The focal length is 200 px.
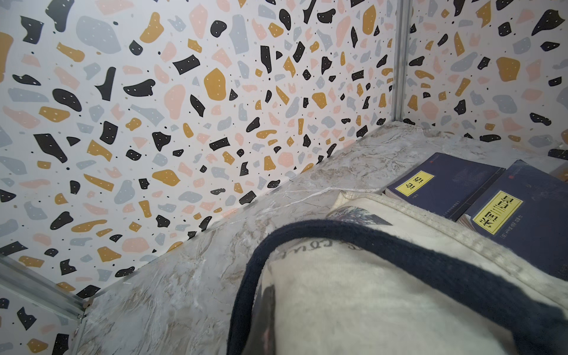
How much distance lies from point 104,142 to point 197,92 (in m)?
0.223

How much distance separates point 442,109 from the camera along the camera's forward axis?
67.4cm

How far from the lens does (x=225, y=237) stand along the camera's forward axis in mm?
557

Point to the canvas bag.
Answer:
[353, 291]

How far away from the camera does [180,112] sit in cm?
47.8

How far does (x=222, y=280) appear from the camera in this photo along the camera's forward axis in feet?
1.508

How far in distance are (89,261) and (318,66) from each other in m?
0.795

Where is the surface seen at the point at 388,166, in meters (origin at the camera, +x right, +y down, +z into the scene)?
(0.319, -0.051, 0.592)

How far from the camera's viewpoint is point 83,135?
41.2 centimetres

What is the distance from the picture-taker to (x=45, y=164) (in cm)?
40.1

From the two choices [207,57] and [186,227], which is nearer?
[207,57]

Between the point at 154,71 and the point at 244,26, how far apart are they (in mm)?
226

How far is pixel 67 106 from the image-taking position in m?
0.386

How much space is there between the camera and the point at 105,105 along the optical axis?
41.0 centimetres

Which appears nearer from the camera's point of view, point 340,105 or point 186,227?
point 186,227

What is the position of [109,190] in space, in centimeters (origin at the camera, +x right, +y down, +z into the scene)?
(-40.5, 1.3, 47.1)

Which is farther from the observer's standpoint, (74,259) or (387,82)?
(387,82)

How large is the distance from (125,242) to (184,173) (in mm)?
233
